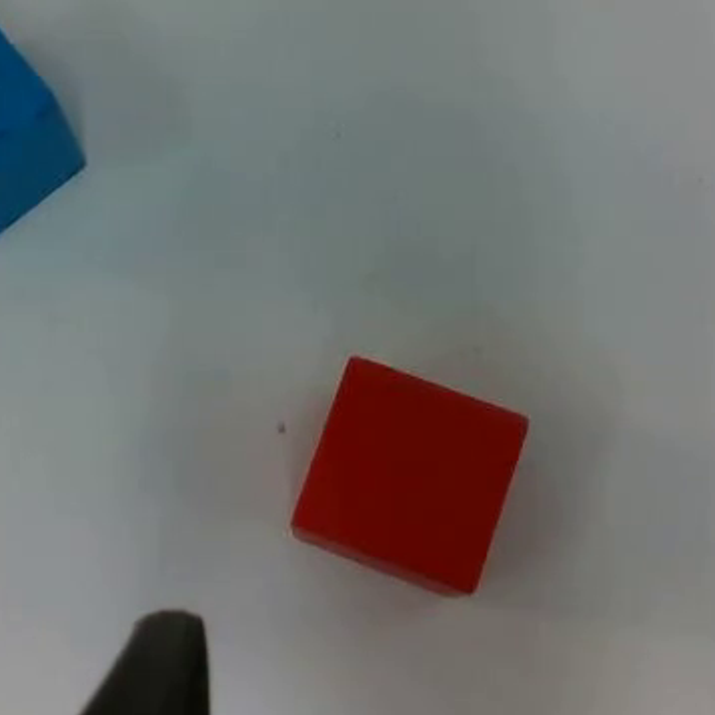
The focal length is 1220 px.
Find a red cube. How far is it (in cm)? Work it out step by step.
Position in the image: (411, 471)
Opposite edges: (378, 567), (443, 388)
Size in pixels = √((443 − 378)² + (567 − 388)²) = 190 px
True size ≈ 4.8 cm
Depth = focal length × true size ÷ size in pixels = 1220 × 4.8 ÷ 190 = 30.8 cm
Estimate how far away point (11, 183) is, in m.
0.354
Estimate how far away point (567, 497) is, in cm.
35.3
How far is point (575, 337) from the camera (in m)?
0.364
